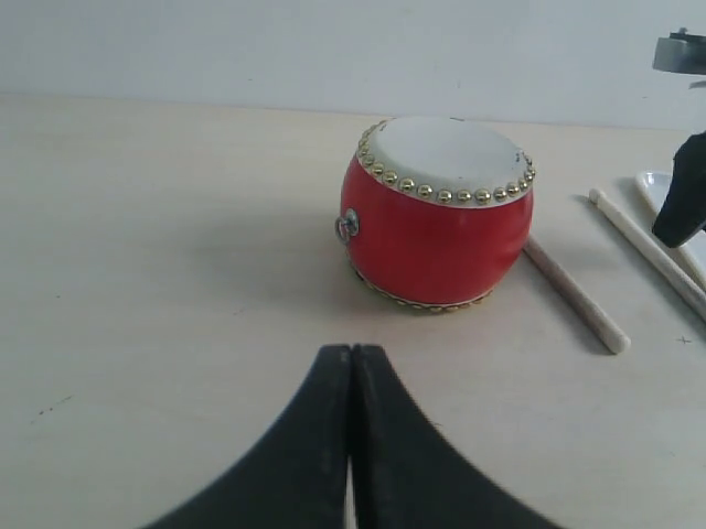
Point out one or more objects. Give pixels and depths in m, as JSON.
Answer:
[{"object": "red drum", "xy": [437, 212], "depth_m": 0.341}]

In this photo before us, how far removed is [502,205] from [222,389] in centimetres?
20.9

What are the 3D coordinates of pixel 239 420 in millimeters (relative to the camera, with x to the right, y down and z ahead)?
(-63, 103, 311)

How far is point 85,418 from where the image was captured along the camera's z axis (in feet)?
0.991

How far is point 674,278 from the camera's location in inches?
18.38

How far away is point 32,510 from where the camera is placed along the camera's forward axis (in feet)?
0.852

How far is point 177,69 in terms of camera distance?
64.1cm

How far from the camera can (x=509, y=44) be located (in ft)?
2.165

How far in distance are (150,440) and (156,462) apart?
0.014 m

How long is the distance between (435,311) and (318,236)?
12.4 centimetres

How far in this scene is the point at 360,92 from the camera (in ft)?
2.230

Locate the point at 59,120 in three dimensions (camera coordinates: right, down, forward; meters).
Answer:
(-0.318, -0.130, 0.597)

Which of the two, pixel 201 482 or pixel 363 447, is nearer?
pixel 363 447

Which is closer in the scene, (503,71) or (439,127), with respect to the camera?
(439,127)

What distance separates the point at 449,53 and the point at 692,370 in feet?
1.440

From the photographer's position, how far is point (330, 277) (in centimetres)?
42.3

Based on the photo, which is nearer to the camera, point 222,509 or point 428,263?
point 222,509

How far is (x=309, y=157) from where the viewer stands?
0.588 m
